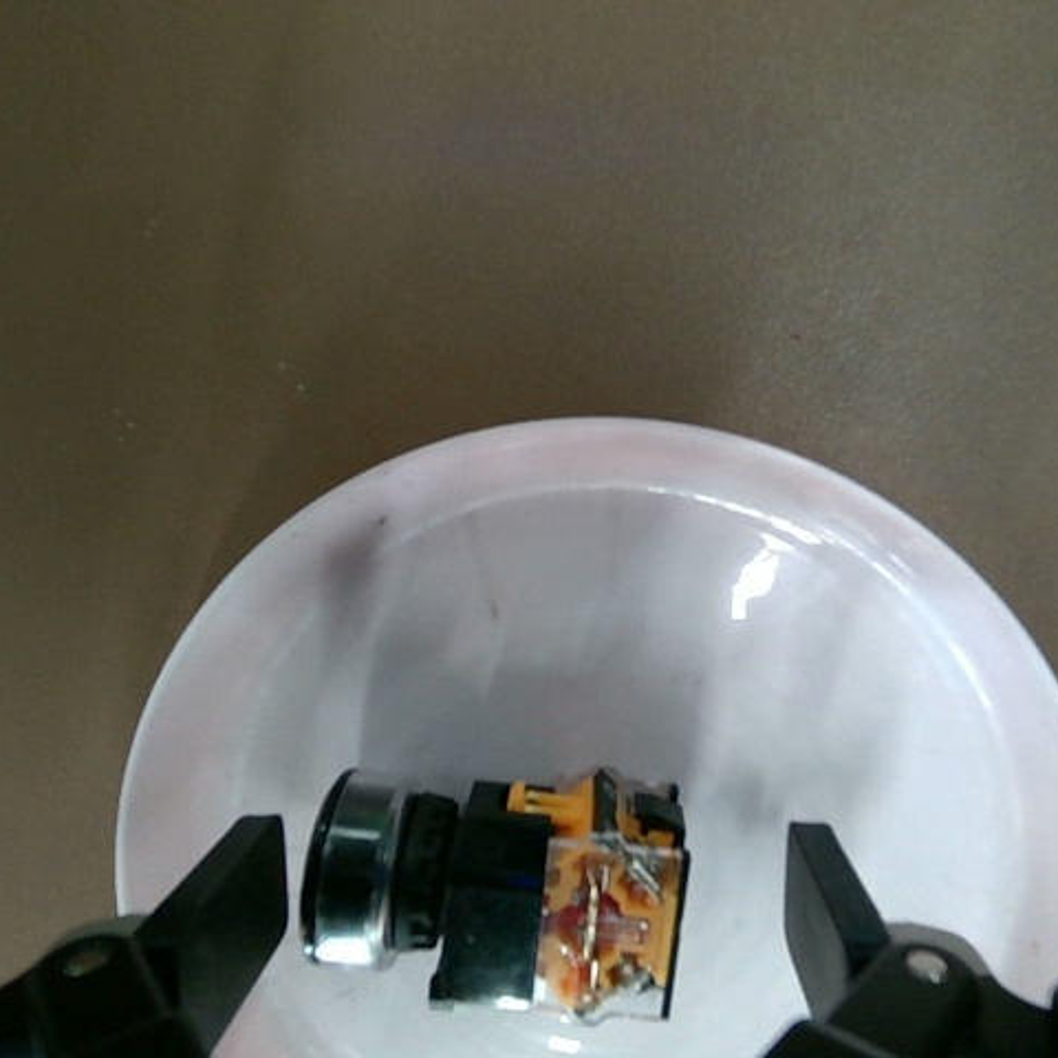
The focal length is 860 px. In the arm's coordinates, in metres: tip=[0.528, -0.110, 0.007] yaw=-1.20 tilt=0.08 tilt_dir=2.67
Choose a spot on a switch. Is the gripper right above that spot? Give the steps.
Switch: pixel (554, 893)
Where the gripper would land: (544, 842)
Error right in the picture ≈ 0.003 m
Error up in the picture ≈ 0.000 m
Picture right, in the arm's axes = (cos(yaw), sin(yaw)) = (cos(-1.20), sin(-1.20)) = (0.362, -0.932)
Picture up, in the arm's axes = (-sin(yaw), cos(yaw)) = (0.932, 0.362)
Move = error right * picture right + error up * picture up = 0.003 * (0.362, -0.932) + 0.000 * (0.932, 0.362) = (0.001, -0.003) m
Target = tip + move = (0.528, -0.110) + (0.001, -0.003) = (0.529, -0.113) m
Length of the move = sqrt(0.001^2 + (-0.003)^2) = 0.003 m
Lined up (within 0.02 m)? 0.003 < 0.02, so yes
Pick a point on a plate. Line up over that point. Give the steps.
Plate: pixel (618, 598)
Where the gripper would land: (544, 842)
Error right in the picture ≈ 0.015 m
Error up in the picture ≈ 0.046 m
Picture right, in the arm's axes = (cos(yaw), sin(yaw)) = (cos(-1.20), sin(-1.20)) = (0.362, -0.932)
Picture up, in the arm's axes = (-sin(yaw), cos(yaw)) = (0.932, 0.362)
Move = error right * picture right + error up * picture up = 0.015 * (0.362, -0.932) + 0.046 * (0.932, 0.362) = (0.048, 0.003) m
Target = tip + move = (0.528, -0.110) + (0.048, 0.003) = (0.576, -0.107) m
Length of the move = sqrt(0.048^2 + 0.003^2) = 0.048 m
Lined up already (within 0.02 m)? 0.048 >= 0.02, so no
